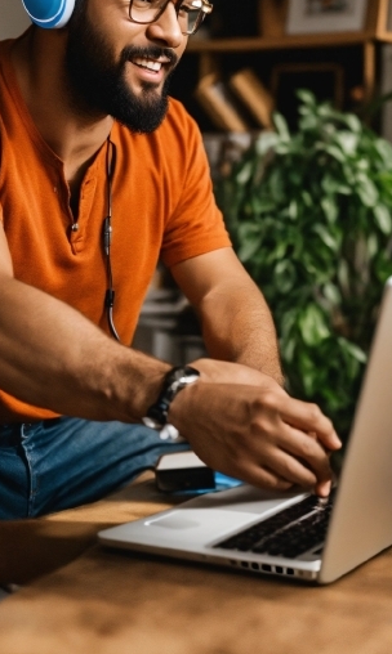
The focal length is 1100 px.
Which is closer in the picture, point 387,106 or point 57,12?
point 57,12

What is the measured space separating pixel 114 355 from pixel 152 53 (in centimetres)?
71

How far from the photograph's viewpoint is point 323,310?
3217 mm

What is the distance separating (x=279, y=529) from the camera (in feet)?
3.73

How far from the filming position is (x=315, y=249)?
3204 millimetres

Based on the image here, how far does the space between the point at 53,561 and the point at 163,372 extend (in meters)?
0.23

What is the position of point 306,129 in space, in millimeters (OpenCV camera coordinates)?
(330, -592, 3280)

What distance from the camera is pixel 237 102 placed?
12.4 ft

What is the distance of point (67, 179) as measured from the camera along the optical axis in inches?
70.3

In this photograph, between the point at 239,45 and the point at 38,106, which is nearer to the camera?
the point at 38,106

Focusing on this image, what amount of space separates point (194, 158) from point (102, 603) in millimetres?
1217

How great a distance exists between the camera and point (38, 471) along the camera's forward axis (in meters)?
1.71

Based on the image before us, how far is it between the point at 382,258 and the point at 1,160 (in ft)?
6.01

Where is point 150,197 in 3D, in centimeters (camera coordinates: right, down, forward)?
(-8, -23, 192)

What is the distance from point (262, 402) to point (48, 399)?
304 millimetres

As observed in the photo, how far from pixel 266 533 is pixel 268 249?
7.14 ft

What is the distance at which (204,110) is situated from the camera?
156 inches

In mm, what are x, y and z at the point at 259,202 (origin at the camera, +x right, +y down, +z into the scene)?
(187, -365, 3227)

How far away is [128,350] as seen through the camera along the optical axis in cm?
127

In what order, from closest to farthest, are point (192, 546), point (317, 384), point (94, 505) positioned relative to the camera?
1. point (192, 546)
2. point (94, 505)
3. point (317, 384)

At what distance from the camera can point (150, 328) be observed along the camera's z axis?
3.62 m

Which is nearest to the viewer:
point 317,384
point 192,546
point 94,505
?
point 192,546

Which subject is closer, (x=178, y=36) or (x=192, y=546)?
(x=192, y=546)
